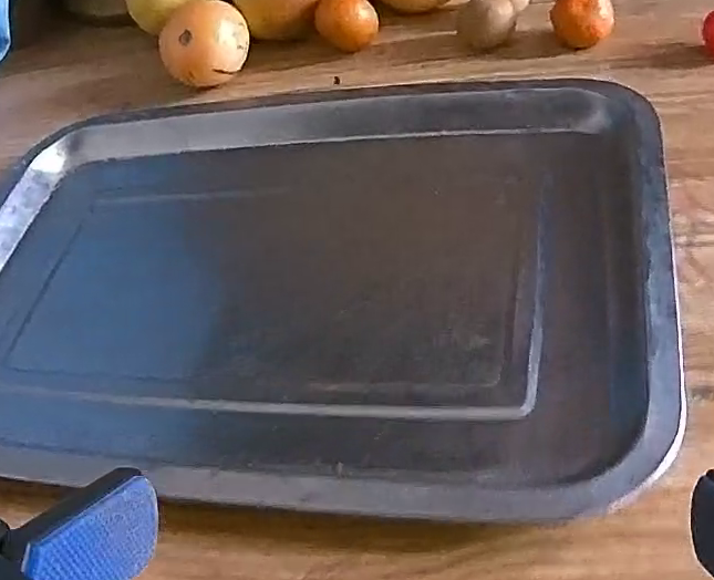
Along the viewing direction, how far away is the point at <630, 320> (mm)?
around 242 millimeters
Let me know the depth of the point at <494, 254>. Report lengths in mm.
around 285 millimeters
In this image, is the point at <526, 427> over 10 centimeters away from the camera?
yes
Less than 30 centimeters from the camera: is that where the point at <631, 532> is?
yes
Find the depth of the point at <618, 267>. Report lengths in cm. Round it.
around 26 centimeters
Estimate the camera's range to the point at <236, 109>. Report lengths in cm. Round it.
around 37 centimeters
